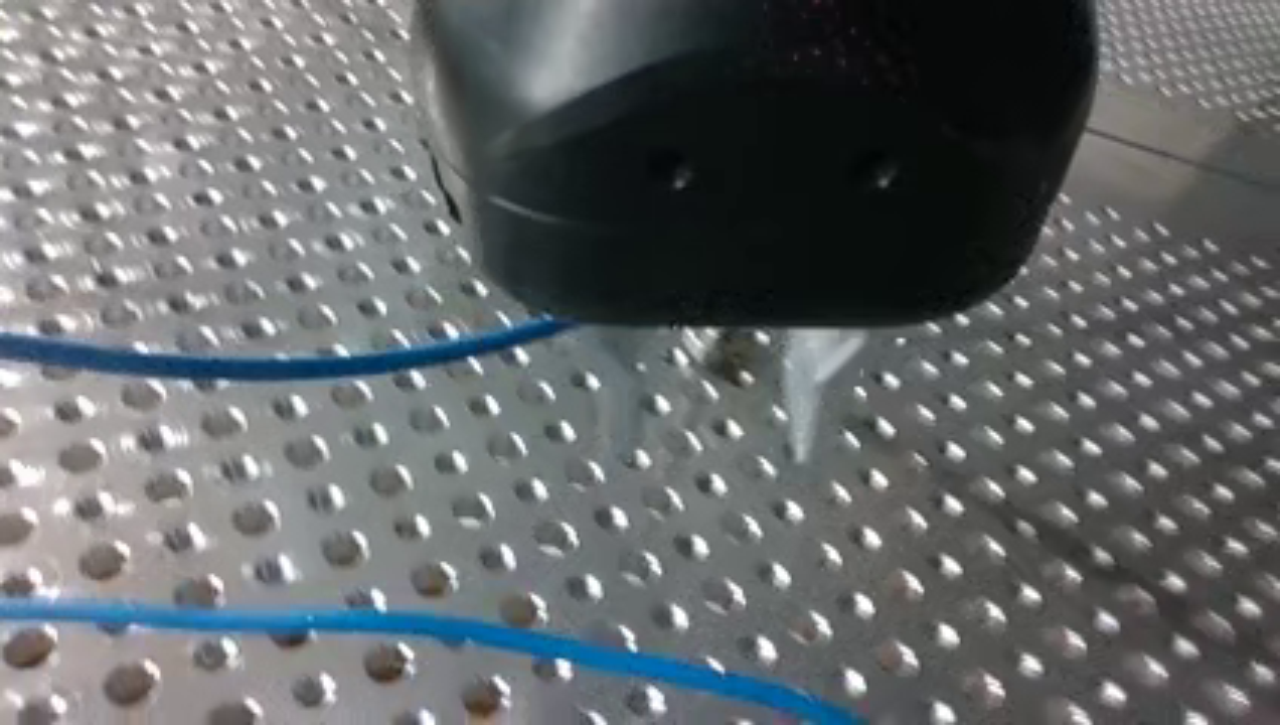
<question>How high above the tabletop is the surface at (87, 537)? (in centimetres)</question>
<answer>0.0</answer>
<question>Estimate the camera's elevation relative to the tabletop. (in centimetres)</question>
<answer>17.5</answer>
